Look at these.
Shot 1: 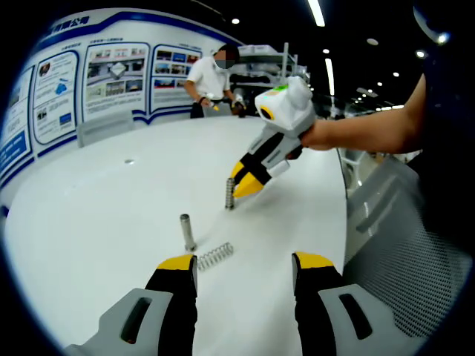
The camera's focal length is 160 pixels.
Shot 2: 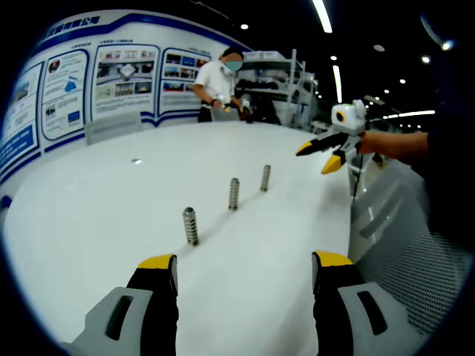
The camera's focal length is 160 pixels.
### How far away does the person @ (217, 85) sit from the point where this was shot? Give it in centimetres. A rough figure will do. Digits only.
132

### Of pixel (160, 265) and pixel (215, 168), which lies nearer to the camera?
pixel (160, 265)

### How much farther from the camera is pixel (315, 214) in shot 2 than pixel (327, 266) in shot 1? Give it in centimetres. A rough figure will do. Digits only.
21

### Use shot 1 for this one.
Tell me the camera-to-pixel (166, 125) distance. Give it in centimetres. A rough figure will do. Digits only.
94

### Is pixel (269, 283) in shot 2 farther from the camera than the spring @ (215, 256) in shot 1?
no

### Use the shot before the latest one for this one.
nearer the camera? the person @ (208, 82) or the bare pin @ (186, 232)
bare pin

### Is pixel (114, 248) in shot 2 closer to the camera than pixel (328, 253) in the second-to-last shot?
yes

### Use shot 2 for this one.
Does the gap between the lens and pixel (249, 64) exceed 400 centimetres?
no

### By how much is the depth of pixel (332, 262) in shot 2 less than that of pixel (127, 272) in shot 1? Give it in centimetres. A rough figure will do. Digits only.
5

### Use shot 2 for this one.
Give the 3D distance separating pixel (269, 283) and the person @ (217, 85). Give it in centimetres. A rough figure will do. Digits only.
160

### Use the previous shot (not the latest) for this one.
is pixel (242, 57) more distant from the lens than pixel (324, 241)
yes

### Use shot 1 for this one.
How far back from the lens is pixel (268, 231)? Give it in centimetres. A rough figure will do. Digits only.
24

